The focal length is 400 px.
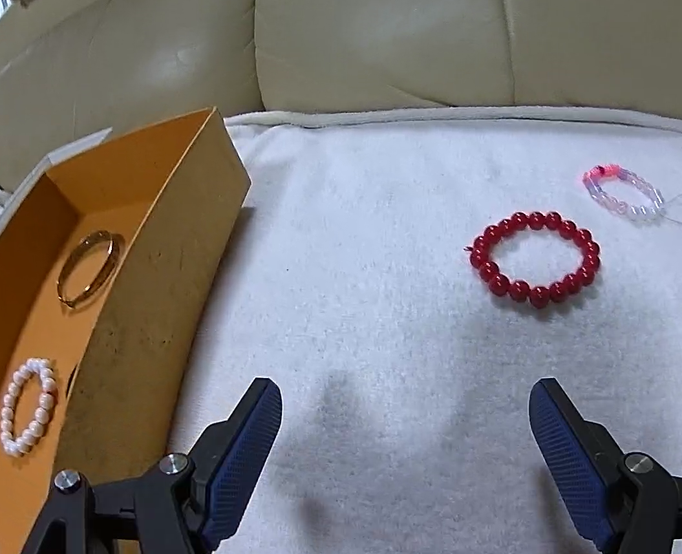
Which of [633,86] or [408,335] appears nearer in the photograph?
[408,335]

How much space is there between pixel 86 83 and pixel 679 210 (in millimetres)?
608

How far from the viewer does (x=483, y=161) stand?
24.3cm

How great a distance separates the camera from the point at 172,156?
24.5 centimetres

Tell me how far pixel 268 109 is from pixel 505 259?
302 millimetres

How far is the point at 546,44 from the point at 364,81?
0.159 m

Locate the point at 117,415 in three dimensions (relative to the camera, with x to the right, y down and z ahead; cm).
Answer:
(-9.1, 5.4, 13.4)

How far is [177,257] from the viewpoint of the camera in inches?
7.10

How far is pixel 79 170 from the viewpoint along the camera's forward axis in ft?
0.869

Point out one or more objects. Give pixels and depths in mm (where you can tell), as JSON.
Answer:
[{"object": "red bead bracelet", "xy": [536, 260]}, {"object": "white towel", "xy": [403, 289], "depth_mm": 181}, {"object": "orange box", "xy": [170, 250], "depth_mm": 176}, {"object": "white pearl bracelet", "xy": [28, 415]}, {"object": "gold bangle", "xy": [88, 269]}]

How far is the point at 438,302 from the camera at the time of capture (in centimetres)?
17.1

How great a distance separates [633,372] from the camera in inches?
4.96

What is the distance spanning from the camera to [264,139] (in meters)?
0.334

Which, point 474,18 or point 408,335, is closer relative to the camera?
point 408,335

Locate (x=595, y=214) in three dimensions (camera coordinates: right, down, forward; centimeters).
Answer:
(14.1, -3.6, 18.9)

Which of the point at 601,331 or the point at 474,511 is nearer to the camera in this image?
the point at 474,511

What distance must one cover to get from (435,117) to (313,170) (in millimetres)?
114

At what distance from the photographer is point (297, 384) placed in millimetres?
162
